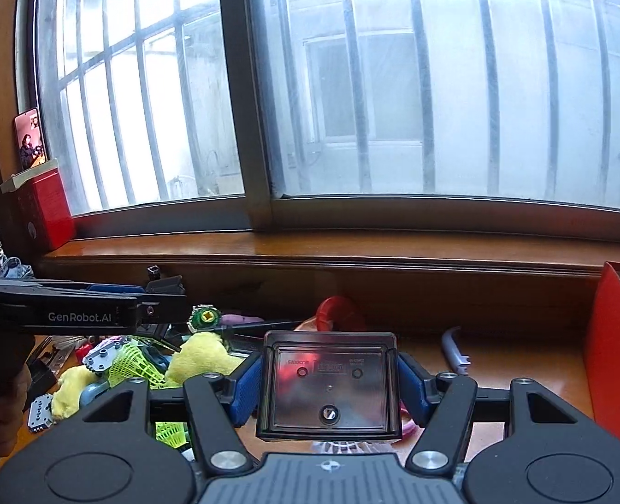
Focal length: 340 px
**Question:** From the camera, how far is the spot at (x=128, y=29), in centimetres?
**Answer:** 60.0

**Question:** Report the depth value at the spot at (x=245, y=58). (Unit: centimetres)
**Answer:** 43.0

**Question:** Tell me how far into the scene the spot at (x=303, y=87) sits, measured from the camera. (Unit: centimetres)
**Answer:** 56.5

